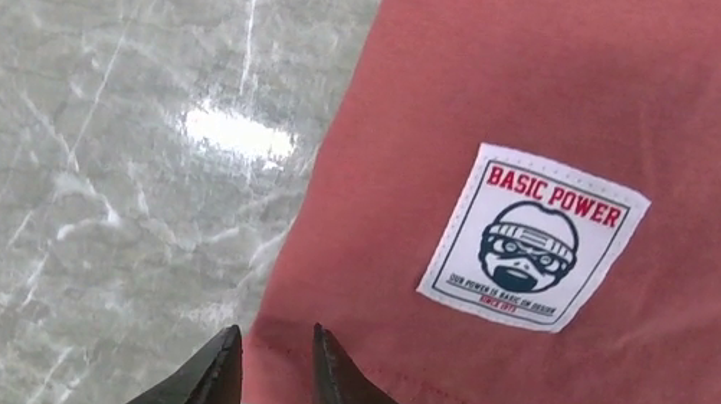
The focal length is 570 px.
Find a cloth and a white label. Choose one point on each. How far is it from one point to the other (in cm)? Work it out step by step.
Cloth: at (586, 52), depth ≈ 12.3 cm
White label: at (537, 232), depth ≈ 13.8 cm
Offset in the image plane ≈ 3.9 cm
Depth offset = 13.8 - 12.3 = 1.5 cm
Straight-line distance = sqrt(offset in the image plane^2 + depth offset^2) = sqrt(3.9^2 + 1.5^2) = 4.2 cm
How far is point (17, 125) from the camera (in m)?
0.166
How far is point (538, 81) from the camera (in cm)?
12.8
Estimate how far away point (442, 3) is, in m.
0.126
